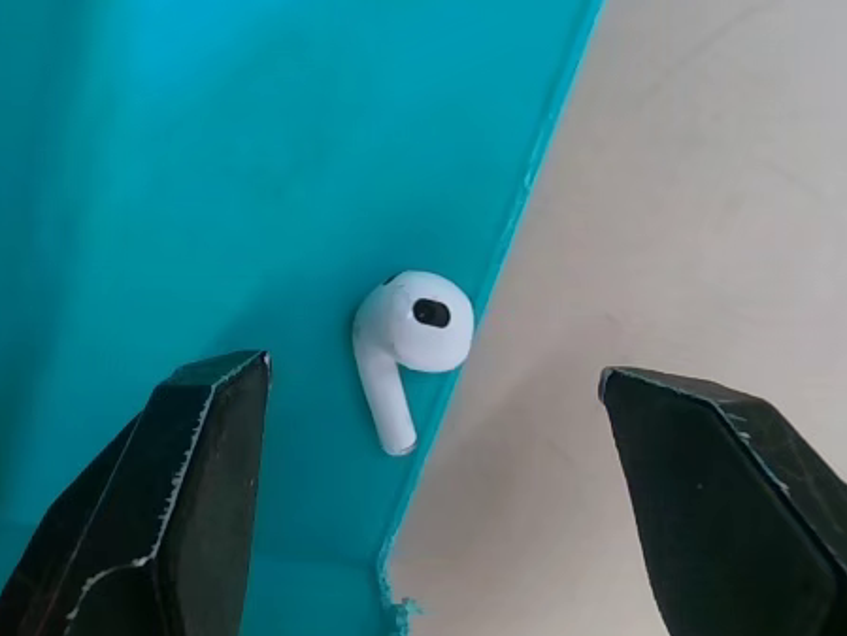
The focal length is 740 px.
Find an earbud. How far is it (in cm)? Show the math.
Position in the image: (412, 334)
Edges: (368, 407), (444, 277)
Size in the image = sqrt((444 - 368)^2 + (407 - 277)^2) = 151 px
Actual size: about 2.4 cm
Distance from the camera = focal length * actual size / size in the image = 740 * 2.4 / 151 = 11.8 cm
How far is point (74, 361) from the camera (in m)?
0.11
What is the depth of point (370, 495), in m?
0.13
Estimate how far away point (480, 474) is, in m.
0.13
